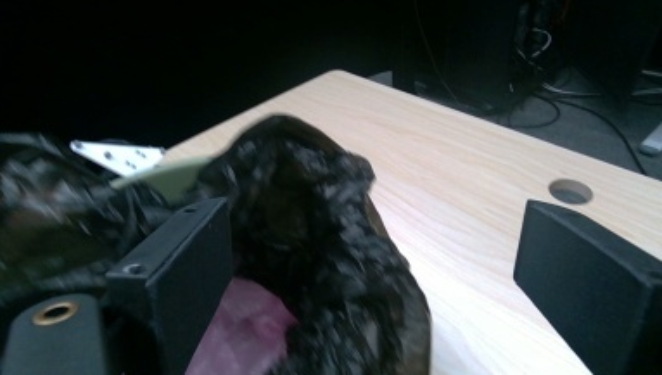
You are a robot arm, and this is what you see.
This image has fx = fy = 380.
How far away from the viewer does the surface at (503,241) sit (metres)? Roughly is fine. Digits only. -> 0.42
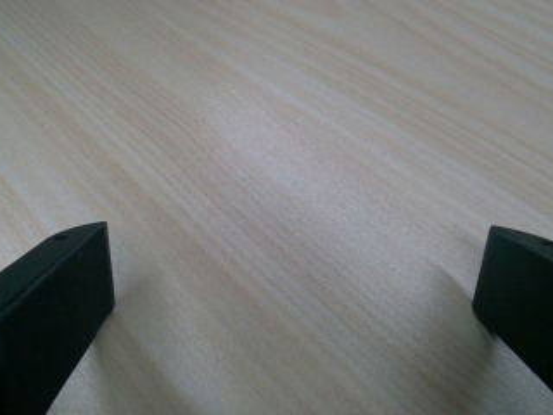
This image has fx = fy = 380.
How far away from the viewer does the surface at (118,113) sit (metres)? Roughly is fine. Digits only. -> 0.16
